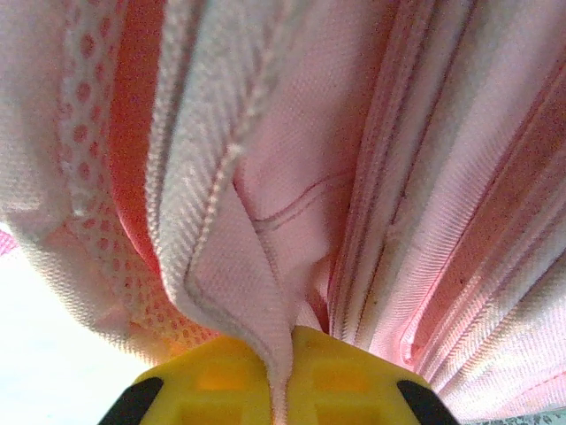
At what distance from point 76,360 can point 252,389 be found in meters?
0.145

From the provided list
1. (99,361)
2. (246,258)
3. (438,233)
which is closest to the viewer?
(246,258)

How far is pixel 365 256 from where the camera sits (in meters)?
0.089

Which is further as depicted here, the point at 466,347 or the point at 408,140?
the point at 466,347

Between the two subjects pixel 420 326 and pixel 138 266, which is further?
pixel 420 326

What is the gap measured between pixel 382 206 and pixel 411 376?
0.036 meters

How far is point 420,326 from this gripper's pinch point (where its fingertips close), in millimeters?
44

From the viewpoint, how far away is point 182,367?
6.8 cm

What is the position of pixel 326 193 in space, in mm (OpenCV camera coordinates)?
(12, -5, 81)

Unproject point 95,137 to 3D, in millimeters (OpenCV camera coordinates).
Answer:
(-37, -16, 71)

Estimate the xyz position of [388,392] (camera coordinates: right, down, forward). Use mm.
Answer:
(19, 31, 60)

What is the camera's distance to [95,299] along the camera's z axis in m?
0.076

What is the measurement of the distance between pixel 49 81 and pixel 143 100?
1.7cm

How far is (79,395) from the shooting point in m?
0.185

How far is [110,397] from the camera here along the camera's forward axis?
19.8 centimetres

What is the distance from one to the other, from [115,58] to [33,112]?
0.018m

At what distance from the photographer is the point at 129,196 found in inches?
3.12

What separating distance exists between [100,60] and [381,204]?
2.61 inches

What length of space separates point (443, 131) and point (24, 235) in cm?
8.6

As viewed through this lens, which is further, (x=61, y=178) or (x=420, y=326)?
(x=420, y=326)

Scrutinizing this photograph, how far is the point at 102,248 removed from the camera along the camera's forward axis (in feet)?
0.249

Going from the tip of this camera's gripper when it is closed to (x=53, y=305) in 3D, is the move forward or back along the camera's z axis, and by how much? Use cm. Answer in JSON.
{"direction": "forward", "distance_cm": 4.5}

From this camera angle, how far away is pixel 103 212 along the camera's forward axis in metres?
0.076

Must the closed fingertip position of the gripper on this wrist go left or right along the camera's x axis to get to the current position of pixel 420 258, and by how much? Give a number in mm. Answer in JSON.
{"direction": "right", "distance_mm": 35}

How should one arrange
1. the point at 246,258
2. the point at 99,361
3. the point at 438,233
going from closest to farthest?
the point at 246,258
the point at 438,233
the point at 99,361

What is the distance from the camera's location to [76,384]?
178 millimetres

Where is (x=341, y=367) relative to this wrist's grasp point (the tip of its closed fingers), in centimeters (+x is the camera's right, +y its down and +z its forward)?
(1.3, -0.3, -2.2)
